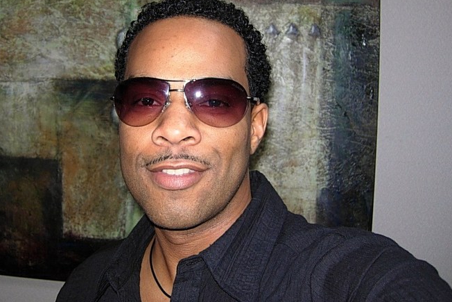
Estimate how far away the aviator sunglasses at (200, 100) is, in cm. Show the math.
Opposite edges: (112, 100), (260, 102)
True size ≈ 15.6 cm
Size in pixels = √((260 - 112)² + (102 - 100)²) = 148 px
Focal length ≈ 580 px
Distance = focal length × true size / size in pixels = 580 × 15.6 / 148 = 61.1 cm
